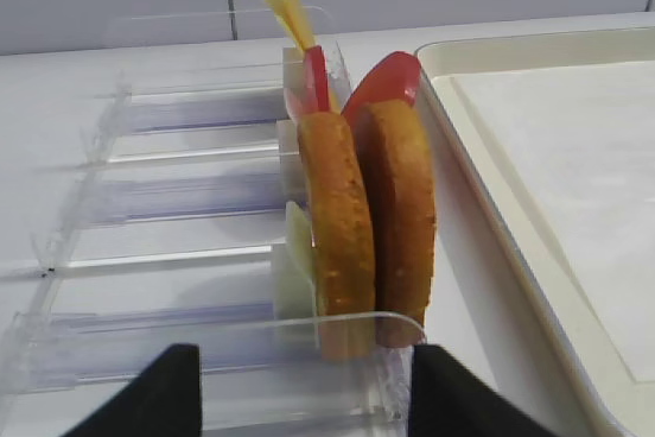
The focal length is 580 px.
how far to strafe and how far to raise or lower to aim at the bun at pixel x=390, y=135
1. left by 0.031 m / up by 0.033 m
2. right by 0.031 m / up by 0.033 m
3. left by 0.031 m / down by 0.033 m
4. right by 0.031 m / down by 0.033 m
2
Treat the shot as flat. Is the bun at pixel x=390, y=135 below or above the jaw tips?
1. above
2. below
1
